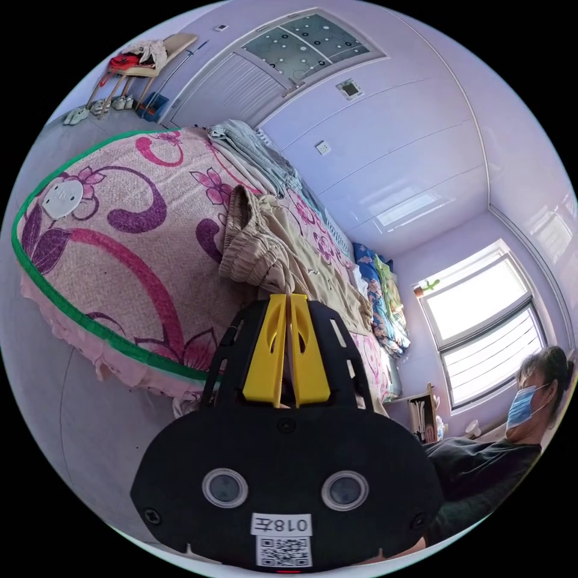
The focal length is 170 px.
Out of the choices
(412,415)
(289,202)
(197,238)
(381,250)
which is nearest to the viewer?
(197,238)

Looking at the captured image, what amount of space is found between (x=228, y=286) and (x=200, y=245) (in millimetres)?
122

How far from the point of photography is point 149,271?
24.4cm

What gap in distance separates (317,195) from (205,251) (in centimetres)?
248.4

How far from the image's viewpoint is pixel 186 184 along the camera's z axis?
0.382m

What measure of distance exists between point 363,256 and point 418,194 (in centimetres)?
153.1

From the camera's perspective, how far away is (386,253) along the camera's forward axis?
10.081 feet

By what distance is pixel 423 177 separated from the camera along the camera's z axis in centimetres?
181.3

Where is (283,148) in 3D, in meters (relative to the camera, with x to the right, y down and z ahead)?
(-0.101, -1.978, 1.798)

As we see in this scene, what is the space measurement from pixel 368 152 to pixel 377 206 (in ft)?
2.999

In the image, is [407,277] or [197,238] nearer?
[197,238]

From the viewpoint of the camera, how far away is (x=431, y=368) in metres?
1.839

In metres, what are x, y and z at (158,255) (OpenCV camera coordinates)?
(-0.259, -0.075, 0.267)

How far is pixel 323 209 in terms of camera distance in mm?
2167

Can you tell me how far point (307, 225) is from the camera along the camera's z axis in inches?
48.40

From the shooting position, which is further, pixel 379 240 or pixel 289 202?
pixel 379 240

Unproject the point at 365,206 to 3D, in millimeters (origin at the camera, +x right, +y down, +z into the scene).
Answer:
(1231, -1428, 2405)

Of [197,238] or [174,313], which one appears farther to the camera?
[197,238]

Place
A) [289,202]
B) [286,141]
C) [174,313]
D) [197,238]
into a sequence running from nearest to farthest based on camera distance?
[174,313] → [197,238] → [289,202] → [286,141]

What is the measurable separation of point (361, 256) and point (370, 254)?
0.185m

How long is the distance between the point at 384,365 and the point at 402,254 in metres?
2.456

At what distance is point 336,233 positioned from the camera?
7.476 feet

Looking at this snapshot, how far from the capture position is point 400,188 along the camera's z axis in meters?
2.059
